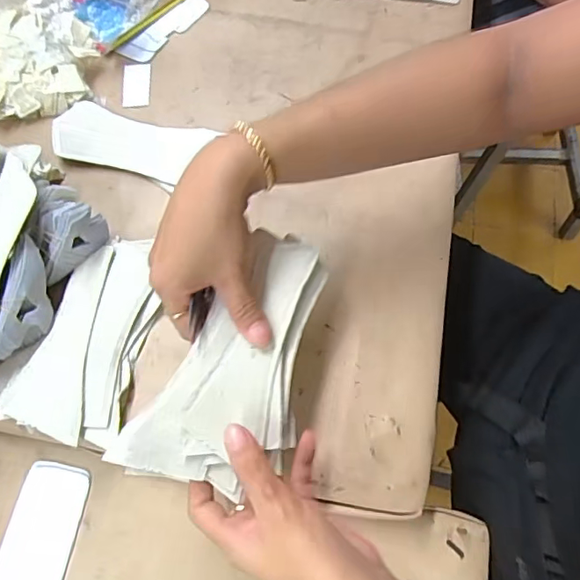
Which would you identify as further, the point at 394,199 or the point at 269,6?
the point at 269,6

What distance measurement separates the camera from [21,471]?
1.388ft

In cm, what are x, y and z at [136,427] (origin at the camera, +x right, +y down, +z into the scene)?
(-9.6, 8.6, 31.8)

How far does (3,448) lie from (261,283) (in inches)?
10.59

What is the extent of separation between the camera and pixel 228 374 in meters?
0.33

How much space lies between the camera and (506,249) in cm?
131.7

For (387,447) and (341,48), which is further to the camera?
(341,48)

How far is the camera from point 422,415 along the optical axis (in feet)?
1.31

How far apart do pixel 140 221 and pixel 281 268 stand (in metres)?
0.17

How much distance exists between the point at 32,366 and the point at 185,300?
15.8cm

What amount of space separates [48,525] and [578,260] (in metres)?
1.29

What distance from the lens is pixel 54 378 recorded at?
0.39 m

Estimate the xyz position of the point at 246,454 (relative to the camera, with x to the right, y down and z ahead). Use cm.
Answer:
(-2.6, 9.7, 30.1)

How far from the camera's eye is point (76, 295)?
1.384ft

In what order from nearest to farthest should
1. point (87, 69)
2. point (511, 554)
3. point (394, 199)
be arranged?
point (511, 554)
point (394, 199)
point (87, 69)

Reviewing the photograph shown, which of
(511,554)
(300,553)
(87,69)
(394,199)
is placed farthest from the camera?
(87,69)

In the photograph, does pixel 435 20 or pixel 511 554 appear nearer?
pixel 511 554

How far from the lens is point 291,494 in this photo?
292 mm

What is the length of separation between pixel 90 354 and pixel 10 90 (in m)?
0.28

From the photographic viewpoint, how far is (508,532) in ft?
1.26

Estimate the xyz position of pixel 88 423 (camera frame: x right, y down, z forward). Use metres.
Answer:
(-0.152, 0.100, 0.383)

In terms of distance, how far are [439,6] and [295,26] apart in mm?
158

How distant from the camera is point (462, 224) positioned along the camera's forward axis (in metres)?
1.30
